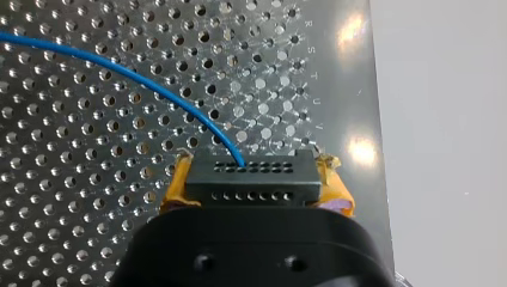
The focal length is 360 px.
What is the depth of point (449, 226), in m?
0.314
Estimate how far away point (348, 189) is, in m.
0.308
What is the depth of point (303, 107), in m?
0.299
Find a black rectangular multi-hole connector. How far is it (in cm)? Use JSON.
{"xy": [276, 181], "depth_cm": 11.0}
